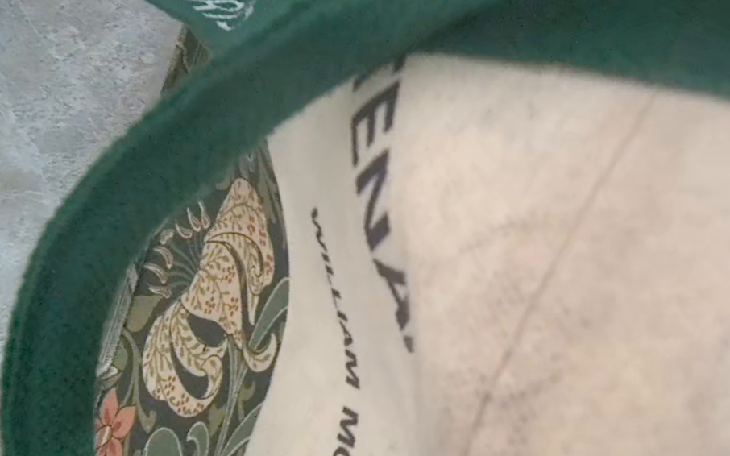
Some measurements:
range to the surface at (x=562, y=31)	0.057 metres
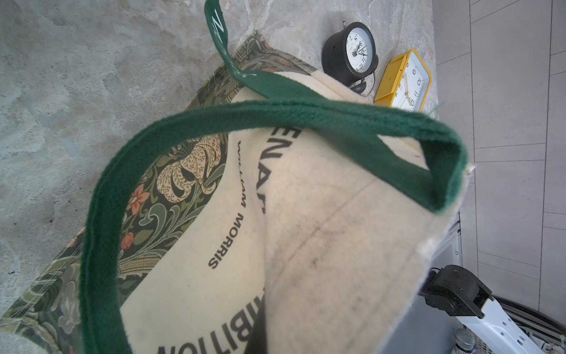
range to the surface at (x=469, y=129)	0.591 metres
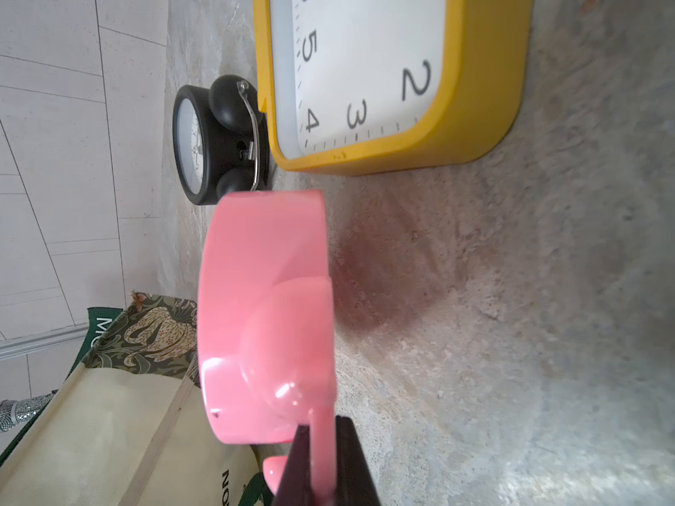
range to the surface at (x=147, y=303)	0.318 metres
